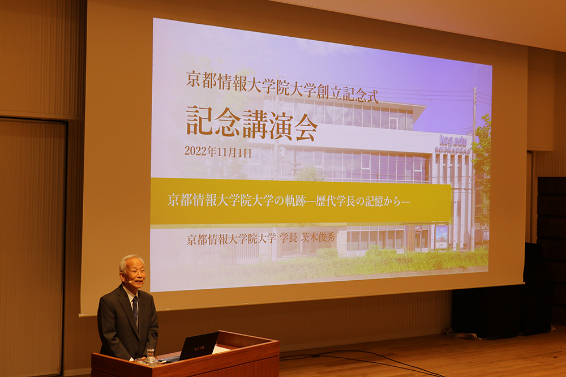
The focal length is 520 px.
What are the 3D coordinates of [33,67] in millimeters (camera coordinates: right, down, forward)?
(-2057, -999, 4246)

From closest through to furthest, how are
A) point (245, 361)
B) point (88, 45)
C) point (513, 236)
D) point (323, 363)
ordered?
point (245, 361)
point (88, 45)
point (323, 363)
point (513, 236)

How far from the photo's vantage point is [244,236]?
14.9ft

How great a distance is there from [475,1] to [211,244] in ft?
10.5

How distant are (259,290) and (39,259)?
191cm

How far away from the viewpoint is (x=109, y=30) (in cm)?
402

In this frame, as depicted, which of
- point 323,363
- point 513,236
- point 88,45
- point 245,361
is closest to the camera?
point 245,361

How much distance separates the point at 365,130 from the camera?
5.07 metres

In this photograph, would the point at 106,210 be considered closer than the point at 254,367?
No

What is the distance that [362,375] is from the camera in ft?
15.4

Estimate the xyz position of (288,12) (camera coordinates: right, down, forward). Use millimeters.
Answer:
(49, -1622, 4746)

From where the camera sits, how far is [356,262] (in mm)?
5035

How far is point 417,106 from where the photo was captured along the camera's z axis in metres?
5.34

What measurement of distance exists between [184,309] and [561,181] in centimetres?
519

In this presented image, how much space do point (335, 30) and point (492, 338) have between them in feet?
13.0

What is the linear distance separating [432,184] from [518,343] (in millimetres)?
2192

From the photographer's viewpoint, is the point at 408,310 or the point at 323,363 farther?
the point at 408,310

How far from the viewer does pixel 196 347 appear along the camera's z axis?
9.18 ft

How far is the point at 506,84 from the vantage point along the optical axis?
19.4 ft

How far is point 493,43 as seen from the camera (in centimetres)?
588

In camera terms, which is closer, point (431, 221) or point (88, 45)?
point (88, 45)

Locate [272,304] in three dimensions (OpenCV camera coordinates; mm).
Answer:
(-108, 1197, 5336)

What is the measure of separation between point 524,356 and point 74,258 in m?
4.58
